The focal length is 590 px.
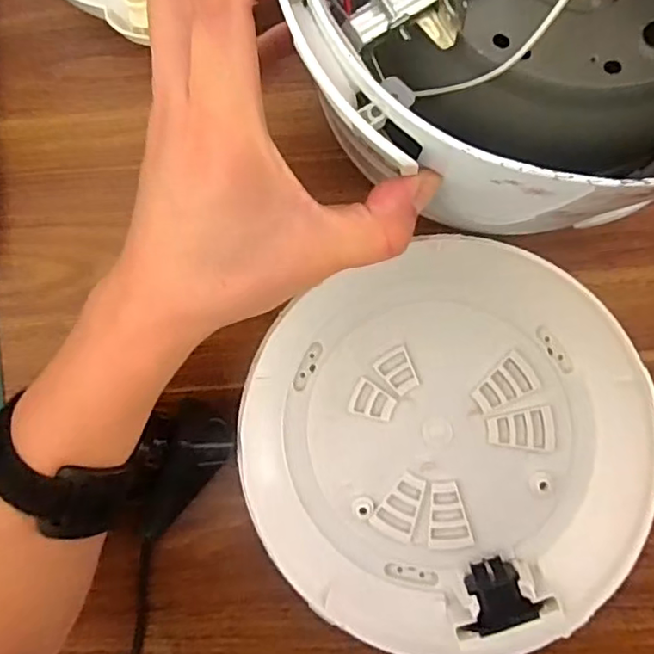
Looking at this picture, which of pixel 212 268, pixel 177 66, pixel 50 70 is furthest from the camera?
pixel 50 70

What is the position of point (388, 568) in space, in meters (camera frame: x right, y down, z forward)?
(0.033, 0.129, 0.342)

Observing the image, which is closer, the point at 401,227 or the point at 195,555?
the point at 401,227

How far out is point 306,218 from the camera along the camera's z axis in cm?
21.1

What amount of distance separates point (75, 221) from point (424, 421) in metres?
0.24

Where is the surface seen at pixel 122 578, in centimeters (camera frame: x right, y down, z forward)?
(-12.2, 14.7, 37.1)

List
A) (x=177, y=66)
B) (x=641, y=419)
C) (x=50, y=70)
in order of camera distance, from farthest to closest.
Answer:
(x=50, y=70)
(x=641, y=419)
(x=177, y=66)

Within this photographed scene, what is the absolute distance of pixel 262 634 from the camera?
1.168 ft

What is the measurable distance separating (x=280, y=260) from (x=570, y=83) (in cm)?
11.8

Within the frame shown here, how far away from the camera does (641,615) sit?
1.122 feet

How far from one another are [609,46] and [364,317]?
0.18 m

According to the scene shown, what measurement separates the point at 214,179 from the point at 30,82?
0.742ft

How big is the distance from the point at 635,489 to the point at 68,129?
0.37m

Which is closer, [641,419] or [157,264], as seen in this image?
[157,264]

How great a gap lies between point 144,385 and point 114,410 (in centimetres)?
1.6

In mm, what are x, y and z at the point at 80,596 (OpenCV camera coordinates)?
(-125, 134, 316)

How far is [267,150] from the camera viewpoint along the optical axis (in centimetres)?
19.7

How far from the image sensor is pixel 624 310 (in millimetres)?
331

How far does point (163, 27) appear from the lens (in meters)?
0.20

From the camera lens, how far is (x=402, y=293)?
332mm

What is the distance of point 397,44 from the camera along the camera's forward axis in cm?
21.3

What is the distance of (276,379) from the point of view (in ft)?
1.05

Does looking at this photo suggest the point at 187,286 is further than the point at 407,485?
No
